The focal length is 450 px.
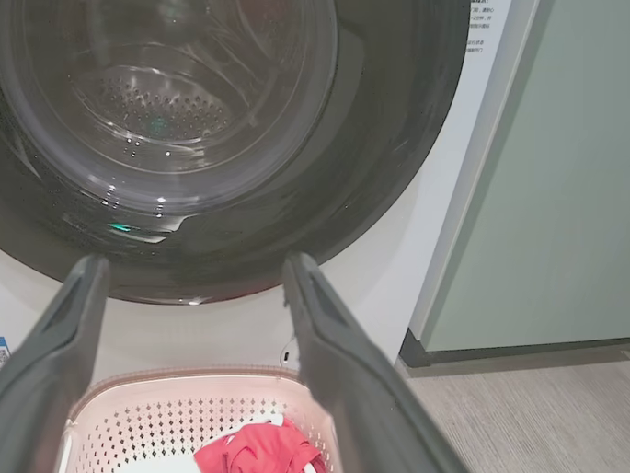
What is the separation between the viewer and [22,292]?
1.587 feet

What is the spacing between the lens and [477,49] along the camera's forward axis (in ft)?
1.44

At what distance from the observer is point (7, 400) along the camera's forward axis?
60 mm

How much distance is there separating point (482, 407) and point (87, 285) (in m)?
0.76

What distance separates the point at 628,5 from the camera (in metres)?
0.46

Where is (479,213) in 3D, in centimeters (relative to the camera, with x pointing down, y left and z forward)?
(-2.7, -18.1, 56.7)

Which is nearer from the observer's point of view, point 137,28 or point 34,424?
point 34,424

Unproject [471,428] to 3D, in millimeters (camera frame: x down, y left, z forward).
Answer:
(269, -213, 713)

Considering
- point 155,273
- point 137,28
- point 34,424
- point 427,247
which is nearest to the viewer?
point 34,424

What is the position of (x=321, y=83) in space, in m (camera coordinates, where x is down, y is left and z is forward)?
(-0.140, -0.005, 0.421)

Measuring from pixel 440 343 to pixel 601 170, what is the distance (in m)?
0.29

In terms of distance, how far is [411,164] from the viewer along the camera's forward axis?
1.441 feet

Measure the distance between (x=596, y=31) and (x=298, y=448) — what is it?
502 mm

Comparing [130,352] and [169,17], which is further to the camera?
[130,352]

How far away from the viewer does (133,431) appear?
53.8 cm

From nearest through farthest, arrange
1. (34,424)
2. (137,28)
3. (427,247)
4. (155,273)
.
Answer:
(34,424), (137,28), (155,273), (427,247)

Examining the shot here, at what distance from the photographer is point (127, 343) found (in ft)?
1.87

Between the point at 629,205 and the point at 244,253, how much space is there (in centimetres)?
46.3

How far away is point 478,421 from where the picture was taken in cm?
72.7

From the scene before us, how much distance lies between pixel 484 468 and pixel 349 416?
68.3cm

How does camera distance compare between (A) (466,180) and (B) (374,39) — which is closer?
(B) (374,39)

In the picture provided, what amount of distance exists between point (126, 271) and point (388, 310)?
34.1cm

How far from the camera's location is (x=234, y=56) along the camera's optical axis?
411 millimetres
